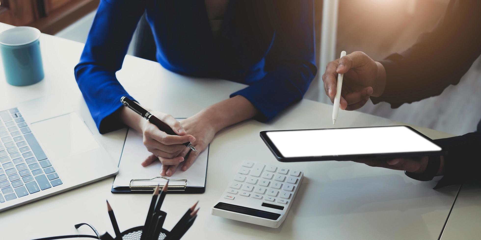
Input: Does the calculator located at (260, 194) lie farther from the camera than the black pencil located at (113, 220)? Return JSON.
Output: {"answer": true}
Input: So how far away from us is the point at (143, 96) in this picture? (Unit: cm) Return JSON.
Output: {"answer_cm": 103.2}
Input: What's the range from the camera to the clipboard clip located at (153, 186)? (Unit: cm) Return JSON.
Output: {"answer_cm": 80.3}
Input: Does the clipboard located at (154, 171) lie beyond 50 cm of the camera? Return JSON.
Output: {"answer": true}
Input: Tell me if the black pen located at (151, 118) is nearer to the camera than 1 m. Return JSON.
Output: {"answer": true}
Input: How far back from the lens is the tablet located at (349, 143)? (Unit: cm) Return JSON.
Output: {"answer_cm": 79.9}
